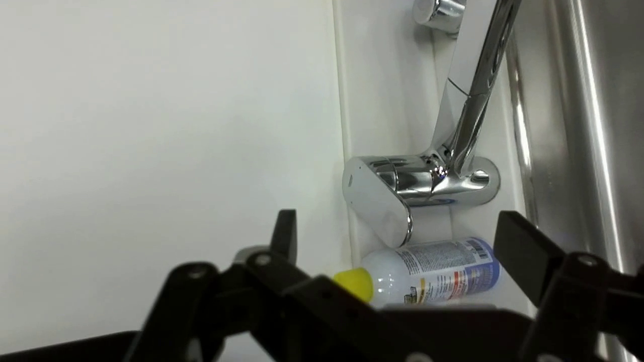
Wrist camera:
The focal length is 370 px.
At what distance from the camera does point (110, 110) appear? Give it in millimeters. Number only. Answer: 328
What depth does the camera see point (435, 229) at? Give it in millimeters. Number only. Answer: 484
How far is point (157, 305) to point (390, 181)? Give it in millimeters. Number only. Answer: 291
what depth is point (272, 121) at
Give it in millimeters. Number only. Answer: 401
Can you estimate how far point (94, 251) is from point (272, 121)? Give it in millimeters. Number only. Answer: 206
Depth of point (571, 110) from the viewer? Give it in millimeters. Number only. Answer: 463
